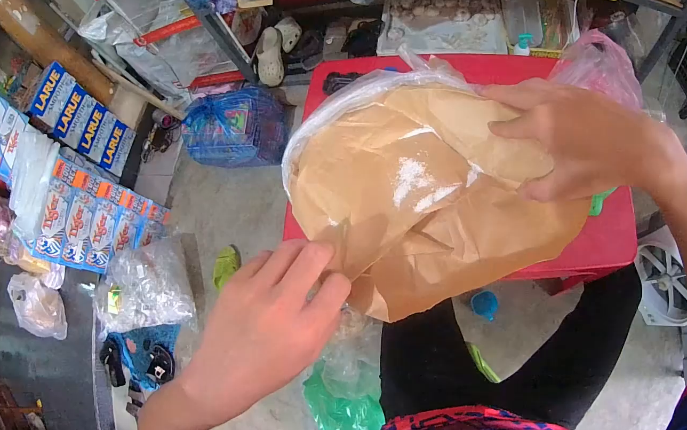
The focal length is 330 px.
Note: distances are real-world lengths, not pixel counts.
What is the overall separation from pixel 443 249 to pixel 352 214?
9.8cm

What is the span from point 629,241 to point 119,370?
5.661ft

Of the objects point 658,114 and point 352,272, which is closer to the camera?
point 352,272

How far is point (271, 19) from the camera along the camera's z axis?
3.858 feet

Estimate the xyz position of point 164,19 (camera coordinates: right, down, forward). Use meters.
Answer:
(-0.712, -0.704, 0.946)

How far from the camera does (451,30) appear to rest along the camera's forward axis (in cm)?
95.4

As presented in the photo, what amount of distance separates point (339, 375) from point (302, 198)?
1.872ft

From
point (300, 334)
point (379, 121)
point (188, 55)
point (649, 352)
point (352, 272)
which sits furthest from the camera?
point (188, 55)

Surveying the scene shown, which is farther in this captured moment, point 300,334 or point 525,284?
point 525,284

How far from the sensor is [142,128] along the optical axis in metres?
1.339

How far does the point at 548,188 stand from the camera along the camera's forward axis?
0.788 feet

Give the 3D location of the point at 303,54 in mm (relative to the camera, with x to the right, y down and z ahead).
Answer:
(-163, -592, 1119)

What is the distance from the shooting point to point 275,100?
1114 mm

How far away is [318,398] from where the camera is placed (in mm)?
819

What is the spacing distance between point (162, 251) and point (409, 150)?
1.025 meters

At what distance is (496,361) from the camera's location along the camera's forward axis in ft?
2.755

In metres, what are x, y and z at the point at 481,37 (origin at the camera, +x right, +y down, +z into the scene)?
(0.449, -0.594, 0.914)

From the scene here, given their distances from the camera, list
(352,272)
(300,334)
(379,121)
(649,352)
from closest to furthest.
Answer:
(300,334) → (352,272) → (379,121) → (649,352)

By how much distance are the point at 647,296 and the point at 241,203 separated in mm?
1393

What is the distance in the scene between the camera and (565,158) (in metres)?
0.201

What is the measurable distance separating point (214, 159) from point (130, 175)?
0.583 m

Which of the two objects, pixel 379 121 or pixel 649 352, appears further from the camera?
pixel 649 352

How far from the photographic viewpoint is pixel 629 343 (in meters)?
0.691
